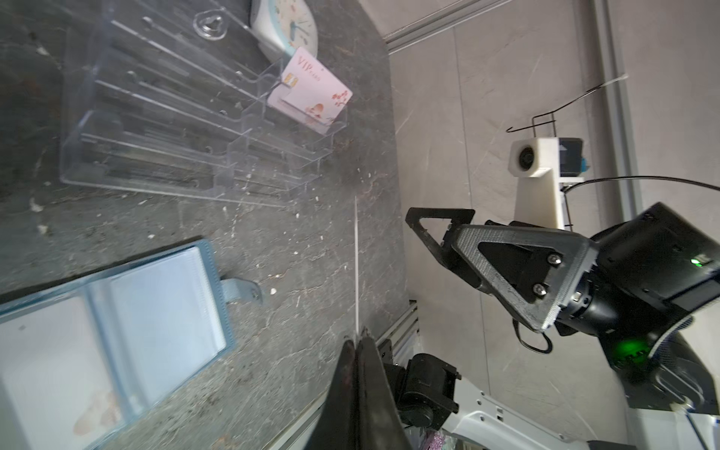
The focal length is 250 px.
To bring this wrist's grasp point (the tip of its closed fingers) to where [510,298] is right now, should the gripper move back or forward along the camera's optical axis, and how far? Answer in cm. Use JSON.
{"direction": "forward", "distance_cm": 7.5}

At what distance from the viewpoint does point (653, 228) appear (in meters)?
0.20

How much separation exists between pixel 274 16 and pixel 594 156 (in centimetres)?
67.1

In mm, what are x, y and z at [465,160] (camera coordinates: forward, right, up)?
(684, 288, 134)

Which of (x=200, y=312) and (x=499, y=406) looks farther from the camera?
(x=499, y=406)

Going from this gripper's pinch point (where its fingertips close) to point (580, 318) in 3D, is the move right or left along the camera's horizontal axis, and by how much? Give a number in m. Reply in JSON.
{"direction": "right", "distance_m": 0.201}

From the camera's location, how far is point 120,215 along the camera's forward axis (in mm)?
186

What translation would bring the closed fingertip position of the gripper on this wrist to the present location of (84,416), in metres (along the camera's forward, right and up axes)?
(0.062, -0.169, -0.067)

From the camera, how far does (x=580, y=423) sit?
57.0cm

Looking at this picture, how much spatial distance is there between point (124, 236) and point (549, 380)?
2.715ft

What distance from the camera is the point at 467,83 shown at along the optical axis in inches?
26.73

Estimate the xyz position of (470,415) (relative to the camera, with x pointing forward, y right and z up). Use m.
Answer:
(0.362, 0.159, -0.272)

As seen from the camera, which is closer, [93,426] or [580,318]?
[93,426]

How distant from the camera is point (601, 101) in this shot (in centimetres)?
54.2

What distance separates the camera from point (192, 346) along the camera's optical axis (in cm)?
21.2

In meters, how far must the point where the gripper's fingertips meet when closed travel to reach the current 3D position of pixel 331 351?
0.33

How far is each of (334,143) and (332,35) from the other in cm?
19.6

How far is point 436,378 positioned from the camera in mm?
390

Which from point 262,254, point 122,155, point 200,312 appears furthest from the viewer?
point 262,254

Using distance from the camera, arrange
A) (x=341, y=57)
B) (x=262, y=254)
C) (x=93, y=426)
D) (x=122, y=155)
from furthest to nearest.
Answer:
(x=341, y=57) → (x=262, y=254) → (x=122, y=155) → (x=93, y=426)

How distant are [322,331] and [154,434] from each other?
0.21 meters

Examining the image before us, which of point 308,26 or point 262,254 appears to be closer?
point 262,254

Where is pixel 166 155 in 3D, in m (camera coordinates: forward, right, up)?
(0.215, -0.165, 0.046)

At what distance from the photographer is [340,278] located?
42.4 cm

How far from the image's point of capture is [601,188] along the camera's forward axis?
53.8cm

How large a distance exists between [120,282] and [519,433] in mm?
492

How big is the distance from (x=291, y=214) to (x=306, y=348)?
17.1 cm
